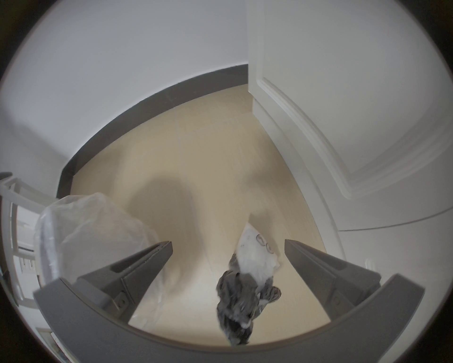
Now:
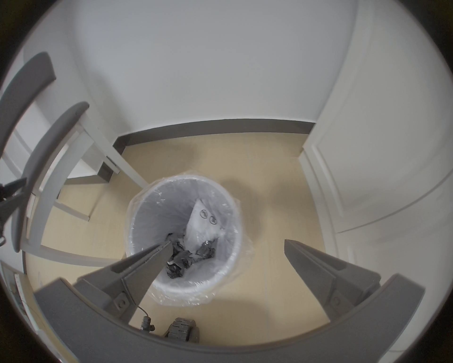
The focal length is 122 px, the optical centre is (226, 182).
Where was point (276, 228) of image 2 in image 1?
[228, 235]
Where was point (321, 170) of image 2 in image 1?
[282, 112]
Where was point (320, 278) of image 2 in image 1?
on the gripper
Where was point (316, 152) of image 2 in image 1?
[264, 86]
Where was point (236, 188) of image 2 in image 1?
[163, 187]
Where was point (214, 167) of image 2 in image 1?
[138, 167]
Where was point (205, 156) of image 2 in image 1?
[129, 157]
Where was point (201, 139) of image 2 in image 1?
[127, 137]
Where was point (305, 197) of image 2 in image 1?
[273, 169]
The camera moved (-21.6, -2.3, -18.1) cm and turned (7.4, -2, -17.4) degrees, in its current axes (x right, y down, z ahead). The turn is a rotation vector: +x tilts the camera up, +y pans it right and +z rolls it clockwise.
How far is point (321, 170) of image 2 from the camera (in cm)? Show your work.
Match in image 1: (282, 112)
Lens distortion: too large to triangulate
Depth by eye ~ 39.1 cm
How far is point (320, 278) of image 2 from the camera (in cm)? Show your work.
Match in image 1: it moves with the camera, so can't triangulate
Depth by eye ~ 4.7 cm
